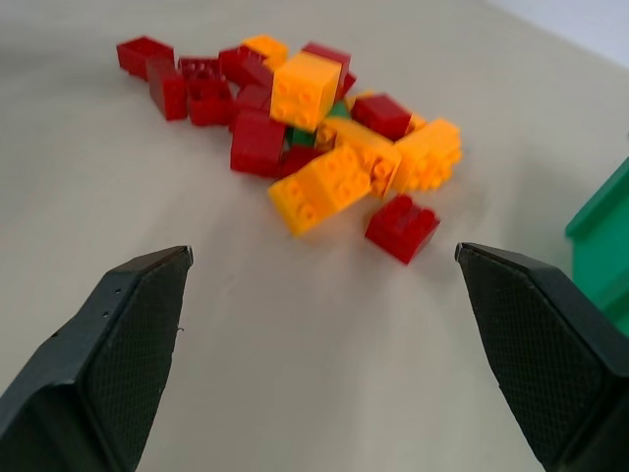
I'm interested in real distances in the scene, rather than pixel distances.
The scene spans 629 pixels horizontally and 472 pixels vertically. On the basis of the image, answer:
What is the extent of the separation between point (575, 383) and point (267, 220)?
6.91 inches

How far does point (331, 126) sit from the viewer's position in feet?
0.770

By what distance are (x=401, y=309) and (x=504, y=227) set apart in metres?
0.100

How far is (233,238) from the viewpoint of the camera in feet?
0.685

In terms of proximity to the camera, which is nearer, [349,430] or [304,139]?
[349,430]

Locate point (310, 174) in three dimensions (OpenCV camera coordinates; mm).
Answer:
(0, -31, 199)

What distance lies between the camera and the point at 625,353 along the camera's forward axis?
0.191 ft

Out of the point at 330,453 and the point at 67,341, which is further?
the point at 330,453

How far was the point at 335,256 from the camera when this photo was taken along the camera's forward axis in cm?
21.4

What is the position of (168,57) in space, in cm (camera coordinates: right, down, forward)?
(-10.2, -12.9, 27.9)

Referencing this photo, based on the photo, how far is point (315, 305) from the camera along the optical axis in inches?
7.56

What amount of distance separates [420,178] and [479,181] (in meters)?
0.058

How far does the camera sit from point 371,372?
17.4 centimetres

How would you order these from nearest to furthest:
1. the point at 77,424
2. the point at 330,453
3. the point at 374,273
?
the point at 77,424 → the point at 330,453 → the point at 374,273

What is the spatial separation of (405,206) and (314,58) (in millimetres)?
104

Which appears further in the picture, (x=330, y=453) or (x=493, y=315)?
(x=330, y=453)

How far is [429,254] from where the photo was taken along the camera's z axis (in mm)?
223

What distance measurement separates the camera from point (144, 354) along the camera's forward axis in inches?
2.86

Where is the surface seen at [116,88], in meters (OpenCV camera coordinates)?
(-0.140, -0.106, 0.279)

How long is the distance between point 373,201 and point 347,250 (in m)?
0.042

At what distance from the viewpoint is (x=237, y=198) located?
0.228m

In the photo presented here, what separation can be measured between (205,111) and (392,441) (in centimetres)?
21.6

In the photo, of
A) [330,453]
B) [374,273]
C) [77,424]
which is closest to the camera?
[77,424]
